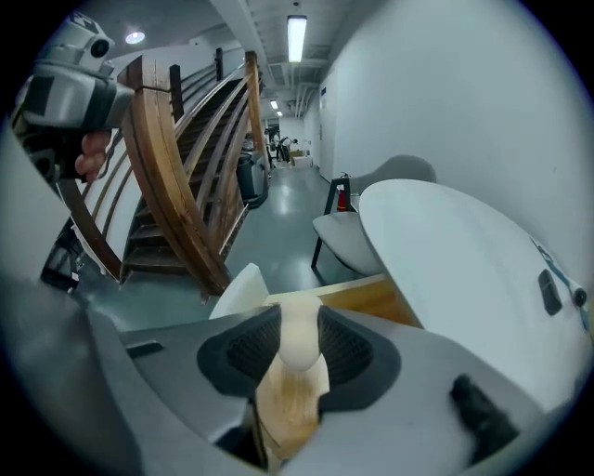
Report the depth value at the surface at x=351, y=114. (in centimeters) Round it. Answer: Estimated at 129cm.
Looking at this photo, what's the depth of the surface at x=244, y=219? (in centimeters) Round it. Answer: That's 164cm.
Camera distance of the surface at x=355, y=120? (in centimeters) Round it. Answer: Roughly 124cm from the viewpoint.
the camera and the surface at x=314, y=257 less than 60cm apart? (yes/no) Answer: No.
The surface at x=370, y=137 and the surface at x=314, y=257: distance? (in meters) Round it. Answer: My estimate is 1.19m.
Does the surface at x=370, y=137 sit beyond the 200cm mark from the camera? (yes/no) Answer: No.
